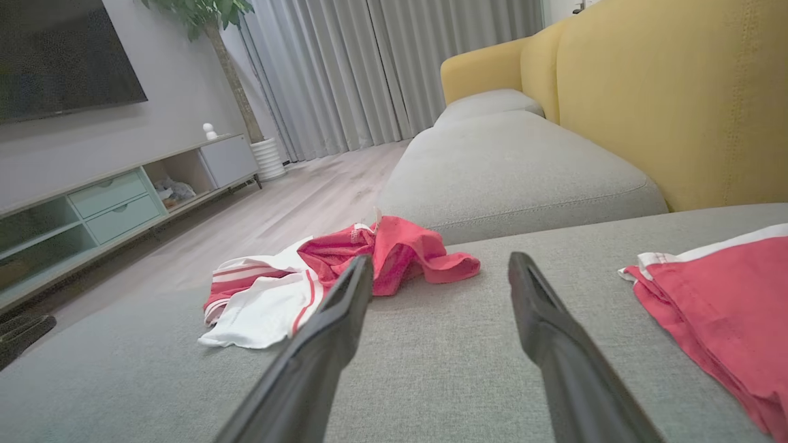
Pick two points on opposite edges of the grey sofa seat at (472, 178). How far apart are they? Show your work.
Real span ≈ 49.9 cm
Edges: (382, 192), (619, 157)
Span in pixels = √((619 − 382)² + (192 − 157)²) = 240 px
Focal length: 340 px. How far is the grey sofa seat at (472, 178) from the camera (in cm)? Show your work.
Depth = focal length × real span / span in pixels = 340 × 49.9 / 240 = 70.7 cm
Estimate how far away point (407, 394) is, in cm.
21.8
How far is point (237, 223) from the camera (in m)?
2.115
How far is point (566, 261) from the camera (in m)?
0.323
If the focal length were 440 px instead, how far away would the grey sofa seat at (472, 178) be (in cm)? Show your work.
Depth = focal length × real span / span in pixels = 440 × 49.9 / 240 = 91.5 cm
